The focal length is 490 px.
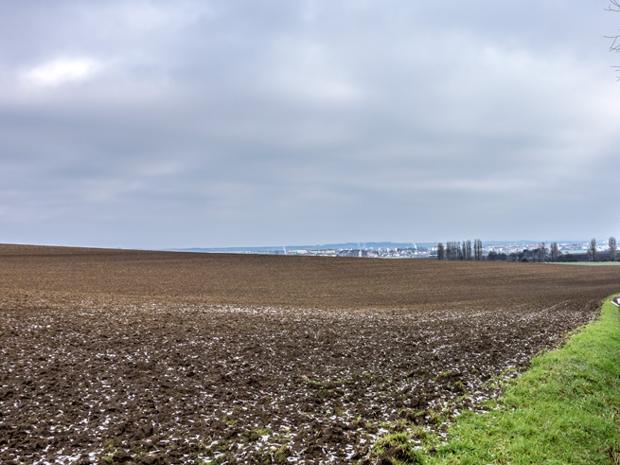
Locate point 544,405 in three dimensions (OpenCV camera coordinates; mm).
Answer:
(4184, 3090, 8306)

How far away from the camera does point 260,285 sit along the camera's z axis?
5000 centimetres

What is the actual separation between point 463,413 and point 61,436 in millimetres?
6333

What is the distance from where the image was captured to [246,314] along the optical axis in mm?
23814

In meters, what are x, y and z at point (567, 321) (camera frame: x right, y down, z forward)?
(13.08, 4.52, 23.63)

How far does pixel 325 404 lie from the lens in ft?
30.8

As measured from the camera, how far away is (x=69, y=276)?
48.8 meters

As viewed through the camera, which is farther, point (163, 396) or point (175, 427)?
point (163, 396)

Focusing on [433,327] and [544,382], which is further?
[433,327]

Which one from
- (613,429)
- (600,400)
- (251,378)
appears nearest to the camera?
(613,429)

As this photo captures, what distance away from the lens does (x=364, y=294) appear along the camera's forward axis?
1765 inches

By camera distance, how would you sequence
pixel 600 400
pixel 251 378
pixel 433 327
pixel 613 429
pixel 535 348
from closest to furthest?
pixel 613 429
pixel 600 400
pixel 251 378
pixel 535 348
pixel 433 327

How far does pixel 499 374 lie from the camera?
11609 mm

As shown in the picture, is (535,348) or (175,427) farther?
(535,348)

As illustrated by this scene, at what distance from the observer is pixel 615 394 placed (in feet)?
30.1

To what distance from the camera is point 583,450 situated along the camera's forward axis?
248 inches

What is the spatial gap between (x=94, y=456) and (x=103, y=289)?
1403 inches

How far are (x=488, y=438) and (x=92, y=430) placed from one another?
599 centimetres

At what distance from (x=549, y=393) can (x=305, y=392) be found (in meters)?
4.91

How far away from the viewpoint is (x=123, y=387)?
10427 mm

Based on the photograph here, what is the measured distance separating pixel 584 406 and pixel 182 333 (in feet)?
41.5

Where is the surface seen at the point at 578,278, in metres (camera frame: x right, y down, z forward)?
(42.74, 7.37, 73.83)

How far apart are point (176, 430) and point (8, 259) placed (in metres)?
62.1
